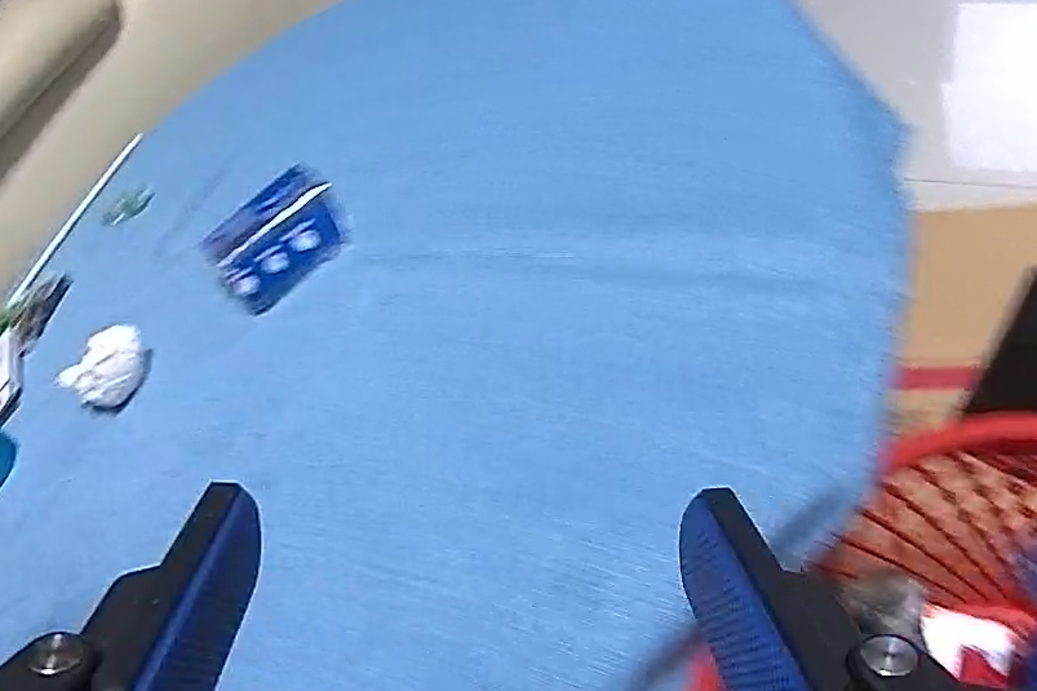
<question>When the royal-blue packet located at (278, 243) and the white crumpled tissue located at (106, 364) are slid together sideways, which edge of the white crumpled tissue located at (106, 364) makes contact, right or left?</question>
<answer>right</answer>
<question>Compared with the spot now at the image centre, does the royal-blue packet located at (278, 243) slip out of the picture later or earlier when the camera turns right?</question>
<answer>earlier</answer>
